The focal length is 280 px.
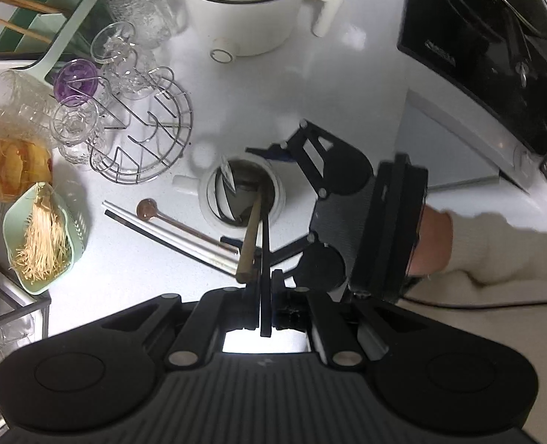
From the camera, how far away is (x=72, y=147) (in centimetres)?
26.1

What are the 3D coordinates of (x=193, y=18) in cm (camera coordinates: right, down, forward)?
(-10.6, -27.2, 29.2)

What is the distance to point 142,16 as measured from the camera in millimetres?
249

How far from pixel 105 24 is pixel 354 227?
0.439 metres

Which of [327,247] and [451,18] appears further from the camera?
[451,18]

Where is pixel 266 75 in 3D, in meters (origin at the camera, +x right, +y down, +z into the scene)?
(-0.009, -0.212, 0.369)

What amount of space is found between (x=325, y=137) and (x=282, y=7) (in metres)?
0.182

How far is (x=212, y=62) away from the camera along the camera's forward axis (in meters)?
0.361

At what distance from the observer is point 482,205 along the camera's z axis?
579 millimetres

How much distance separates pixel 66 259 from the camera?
1.045 feet

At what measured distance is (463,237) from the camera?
224mm

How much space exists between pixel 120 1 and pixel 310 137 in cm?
29.5

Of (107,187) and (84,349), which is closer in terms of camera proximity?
(84,349)

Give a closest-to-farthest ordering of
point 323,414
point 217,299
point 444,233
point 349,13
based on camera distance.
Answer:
point 323,414
point 217,299
point 444,233
point 349,13

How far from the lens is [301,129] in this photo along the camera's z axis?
10.09 inches

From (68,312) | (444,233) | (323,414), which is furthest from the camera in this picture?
(68,312)

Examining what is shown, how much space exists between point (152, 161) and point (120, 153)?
5.5cm

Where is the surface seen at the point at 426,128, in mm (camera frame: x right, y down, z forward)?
(301, -180, 470)

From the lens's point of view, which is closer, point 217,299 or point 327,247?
point 217,299

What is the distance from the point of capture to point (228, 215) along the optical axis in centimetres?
24.1

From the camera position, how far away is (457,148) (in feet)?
1.566

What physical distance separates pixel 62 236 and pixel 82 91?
0.615ft

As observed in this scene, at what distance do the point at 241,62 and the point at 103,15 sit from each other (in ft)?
0.765
